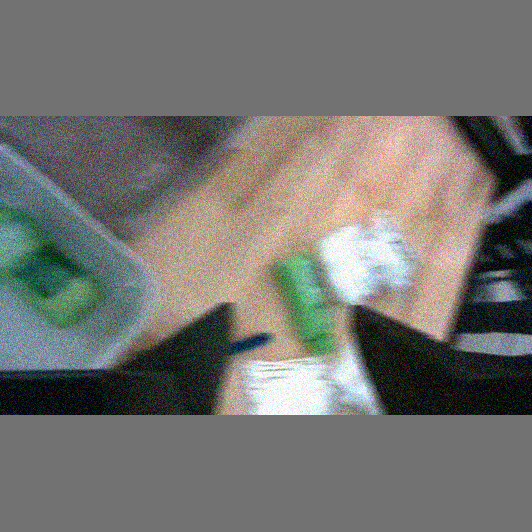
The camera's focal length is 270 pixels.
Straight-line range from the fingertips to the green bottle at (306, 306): 14.3 cm.
